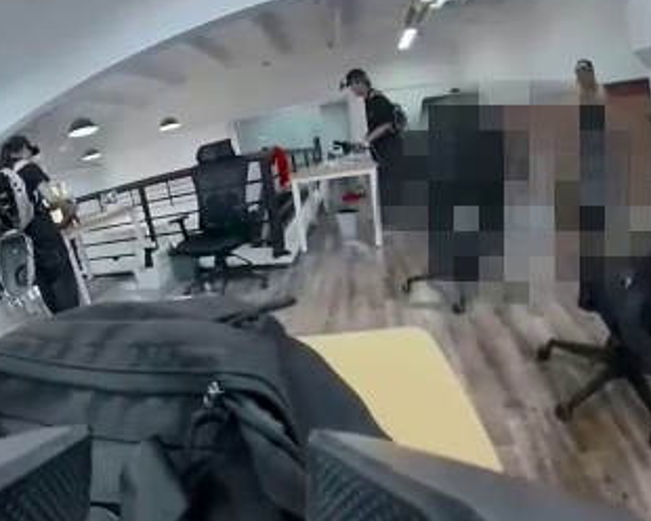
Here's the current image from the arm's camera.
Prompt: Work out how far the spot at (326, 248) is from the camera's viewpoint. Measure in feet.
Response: 10.2 feet

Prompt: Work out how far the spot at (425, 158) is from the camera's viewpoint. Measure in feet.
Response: 5.3 feet

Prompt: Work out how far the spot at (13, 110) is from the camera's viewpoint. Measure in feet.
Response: 7.3 feet

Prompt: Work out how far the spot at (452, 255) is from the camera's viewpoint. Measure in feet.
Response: 5.9 feet

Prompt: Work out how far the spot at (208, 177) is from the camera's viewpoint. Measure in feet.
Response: 7.7 feet

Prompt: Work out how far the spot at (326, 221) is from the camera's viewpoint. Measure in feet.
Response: 13.8 feet

